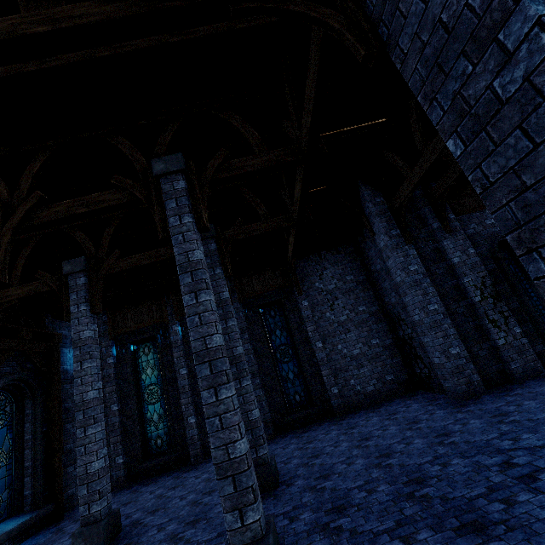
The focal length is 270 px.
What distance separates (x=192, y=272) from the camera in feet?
16.3

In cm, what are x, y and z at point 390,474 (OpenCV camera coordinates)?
(234, 402, 541)

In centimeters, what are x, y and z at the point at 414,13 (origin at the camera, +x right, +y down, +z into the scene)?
(125, -229, 241)

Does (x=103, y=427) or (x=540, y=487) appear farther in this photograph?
(x=103, y=427)

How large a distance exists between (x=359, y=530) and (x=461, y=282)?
8.54 meters

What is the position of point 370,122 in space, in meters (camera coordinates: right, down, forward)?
(3.22, -4.93, 8.93)

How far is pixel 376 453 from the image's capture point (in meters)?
6.58

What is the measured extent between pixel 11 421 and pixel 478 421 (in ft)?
45.7

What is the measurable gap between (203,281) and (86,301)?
520 cm

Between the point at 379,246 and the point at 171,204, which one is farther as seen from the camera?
the point at 379,246

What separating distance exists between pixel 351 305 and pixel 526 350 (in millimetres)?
6052

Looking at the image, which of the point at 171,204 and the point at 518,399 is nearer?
the point at 171,204

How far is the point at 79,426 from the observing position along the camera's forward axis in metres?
6.85

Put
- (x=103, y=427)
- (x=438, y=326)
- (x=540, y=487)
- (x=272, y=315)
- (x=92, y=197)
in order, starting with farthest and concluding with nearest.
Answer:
(x=272, y=315) → (x=438, y=326) → (x=103, y=427) → (x=92, y=197) → (x=540, y=487)

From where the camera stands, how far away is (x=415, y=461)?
221 inches

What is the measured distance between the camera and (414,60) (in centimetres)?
255

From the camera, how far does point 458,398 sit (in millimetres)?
8547

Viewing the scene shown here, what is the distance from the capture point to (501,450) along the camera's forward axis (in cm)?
512

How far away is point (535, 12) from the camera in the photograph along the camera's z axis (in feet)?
5.23

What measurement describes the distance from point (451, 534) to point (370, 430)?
16.8 feet

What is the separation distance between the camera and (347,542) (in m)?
3.93

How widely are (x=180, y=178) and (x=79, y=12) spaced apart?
277cm

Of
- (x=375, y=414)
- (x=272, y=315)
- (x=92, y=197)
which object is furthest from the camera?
(x=272, y=315)
